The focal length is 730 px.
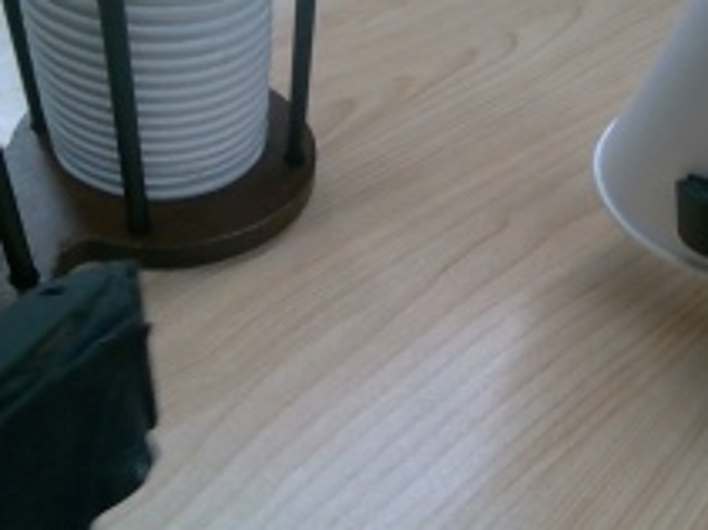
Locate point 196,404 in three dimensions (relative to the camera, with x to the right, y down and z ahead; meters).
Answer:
(-0.045, 0.040, 0.215)

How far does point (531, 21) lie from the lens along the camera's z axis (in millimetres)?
401

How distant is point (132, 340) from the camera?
85 millimetres

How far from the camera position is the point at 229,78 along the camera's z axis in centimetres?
23.3

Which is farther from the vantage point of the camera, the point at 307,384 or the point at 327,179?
the point at 327,179

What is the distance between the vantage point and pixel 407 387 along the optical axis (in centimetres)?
22.5

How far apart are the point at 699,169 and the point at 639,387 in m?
0.077

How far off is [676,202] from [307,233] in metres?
0.128

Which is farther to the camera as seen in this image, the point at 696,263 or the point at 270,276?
the point at 270,276

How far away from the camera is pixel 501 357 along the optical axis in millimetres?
237

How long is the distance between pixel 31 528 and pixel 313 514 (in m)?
0.134

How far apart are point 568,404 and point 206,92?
0.150m

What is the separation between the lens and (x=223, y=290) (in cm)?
24.5

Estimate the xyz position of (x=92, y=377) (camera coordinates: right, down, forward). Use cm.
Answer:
(-2.7, 1.2, 7.7)

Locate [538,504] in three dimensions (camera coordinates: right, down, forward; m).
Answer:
(0.053, 0.068, 0.202)

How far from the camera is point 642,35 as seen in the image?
408mm

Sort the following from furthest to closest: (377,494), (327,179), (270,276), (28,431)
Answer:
(327,179)
(270,276)
(377,494)
(28,431)

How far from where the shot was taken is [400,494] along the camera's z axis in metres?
0.201

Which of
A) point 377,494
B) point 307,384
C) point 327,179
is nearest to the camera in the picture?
point 377,494

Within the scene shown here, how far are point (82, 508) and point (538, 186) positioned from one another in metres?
0.255

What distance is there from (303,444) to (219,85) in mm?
113

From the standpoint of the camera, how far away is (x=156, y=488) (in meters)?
0.197

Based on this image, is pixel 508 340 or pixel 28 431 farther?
pixel 508 340
